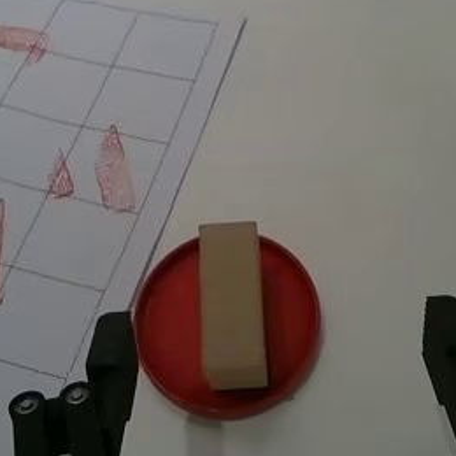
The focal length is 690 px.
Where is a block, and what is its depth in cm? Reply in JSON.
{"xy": [234, 335], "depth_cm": 20.4}
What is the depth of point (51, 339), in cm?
24.6
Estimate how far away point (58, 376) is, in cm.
23.8
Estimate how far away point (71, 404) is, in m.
0.147
